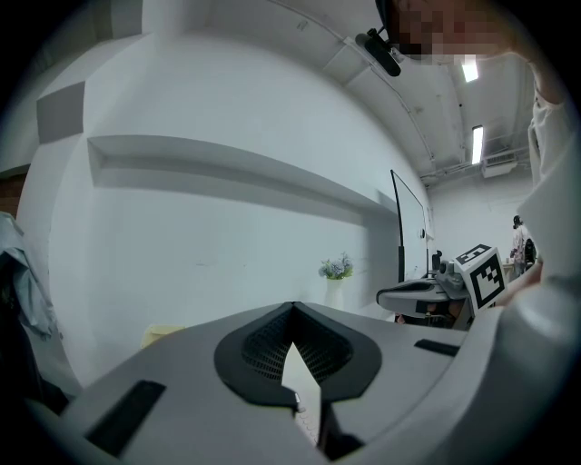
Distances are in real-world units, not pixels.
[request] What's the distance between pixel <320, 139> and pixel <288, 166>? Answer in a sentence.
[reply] The segment joining pixel <320, 139> and pixel <288, 166> has a length of 33.5 cm.
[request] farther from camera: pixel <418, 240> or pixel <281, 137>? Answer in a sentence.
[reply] In this photo, of pixel <418, 240> and pixel <281, 137>, the more distant one is pixel <418, 240>.
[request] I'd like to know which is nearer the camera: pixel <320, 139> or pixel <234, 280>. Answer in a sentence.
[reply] For pixel <320, 139> versus pixel <234, 280>, closer to the camera is pixel <234, 280>.
